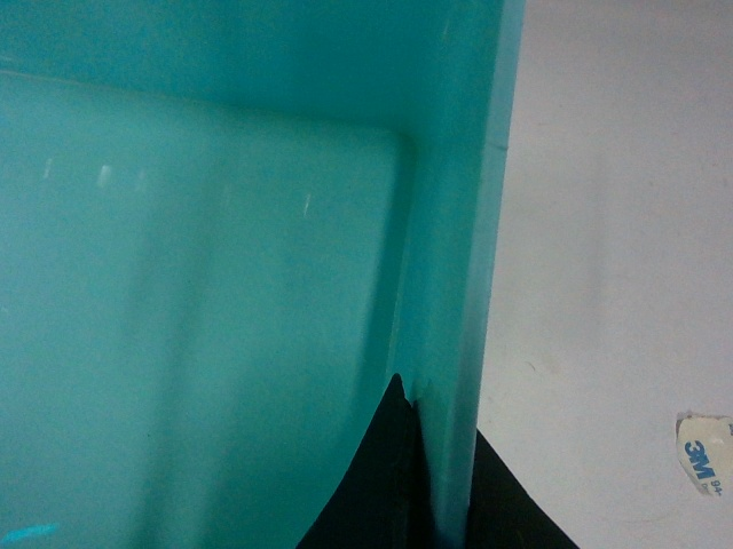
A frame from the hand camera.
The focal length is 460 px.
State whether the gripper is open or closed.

Closed, or nearly so, on the rim

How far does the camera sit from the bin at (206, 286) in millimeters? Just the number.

169

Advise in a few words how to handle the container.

Grip the rim firmly and keep it level

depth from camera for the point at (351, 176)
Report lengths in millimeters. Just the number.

179

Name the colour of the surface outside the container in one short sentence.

The surface is a pale greyish white.

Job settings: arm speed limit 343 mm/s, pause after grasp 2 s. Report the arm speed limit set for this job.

343 mm/s

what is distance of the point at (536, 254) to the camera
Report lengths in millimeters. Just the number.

180

